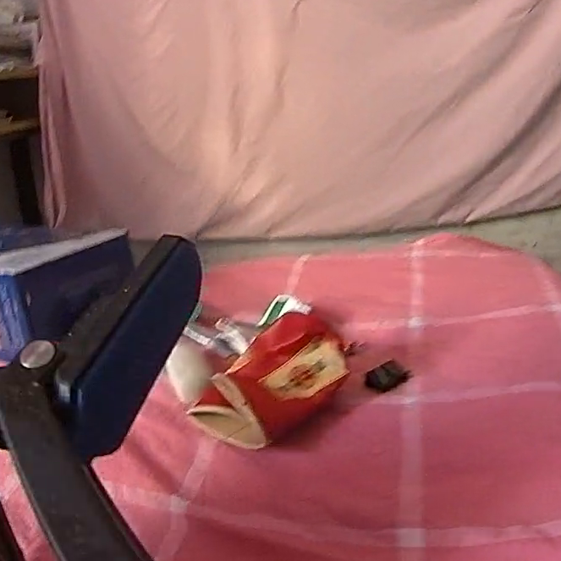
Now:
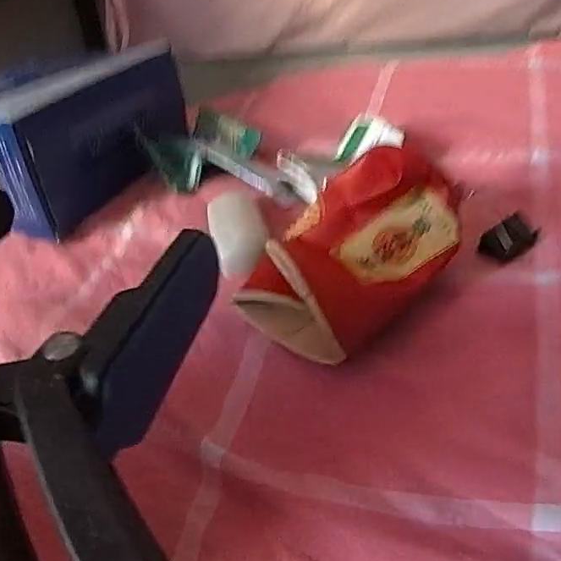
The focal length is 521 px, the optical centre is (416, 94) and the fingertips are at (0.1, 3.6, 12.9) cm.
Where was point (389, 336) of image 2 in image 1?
[298, 434]
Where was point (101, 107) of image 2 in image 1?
[79, 276]
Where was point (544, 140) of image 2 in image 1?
[420, 311]
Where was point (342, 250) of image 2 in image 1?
[266, 380]
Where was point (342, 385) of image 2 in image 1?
[265, 462]
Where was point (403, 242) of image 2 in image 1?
[308, 375]
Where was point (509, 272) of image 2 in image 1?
[385, 398]
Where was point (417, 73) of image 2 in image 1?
[324, 263]
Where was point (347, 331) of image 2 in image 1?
[270, 426]
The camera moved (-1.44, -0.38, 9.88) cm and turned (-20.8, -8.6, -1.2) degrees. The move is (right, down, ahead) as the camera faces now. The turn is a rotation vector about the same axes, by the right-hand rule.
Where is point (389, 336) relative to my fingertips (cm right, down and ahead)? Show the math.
Same point in image 1: (298, 434)
Lens distortion: too large to triangulate
Depth ≈ 17.0 cm
Right of the camera ≈ -0.9 cm
Down from the camera ≈ 8.6 cm
From the fingertips = (right, down, depth) - fingertips = (-0.9, 8.6, 17.0) - (0.1, 3.6, 12.9) = (-1.0, 5.0, 4.1) cm
Is that point where the fingertips would close? no
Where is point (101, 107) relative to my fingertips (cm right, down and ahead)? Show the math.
Same point in image 1: (79, 276)
Lens distortion: too large to triangulate
Depth ≈ 26.4 cm
Right of the camera ≈ -18.4 cm
Down from the camera ≈ 0.7 cm
From the fingertips = (right, down, depth) - fingertips = (-18.4, 0.7, 26.4) - (0.1, 3.6, 12.9) = (-18.5, -2.9, 13.5) cm
Is that point where the fingertips would close? no
